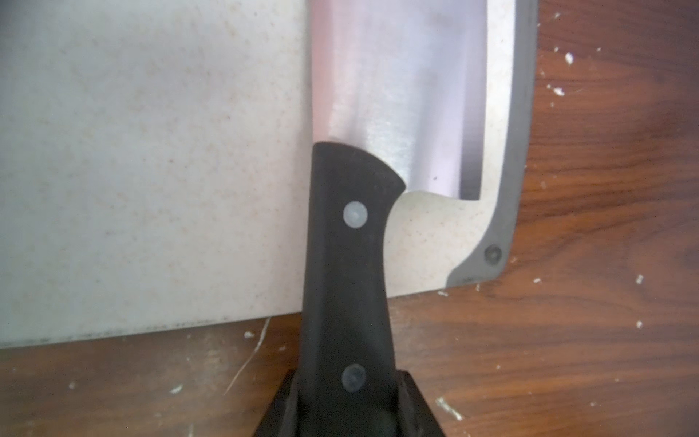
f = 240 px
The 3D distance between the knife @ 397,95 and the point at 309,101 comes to 3.4 centimeters.
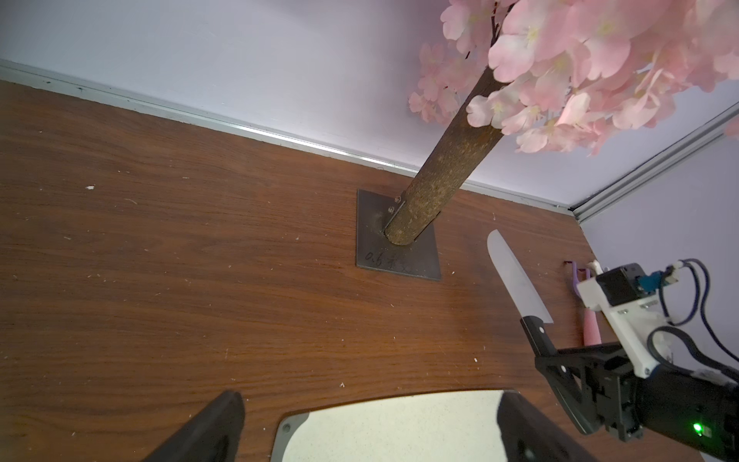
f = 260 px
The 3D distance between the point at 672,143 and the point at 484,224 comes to 48.4 centimeters.
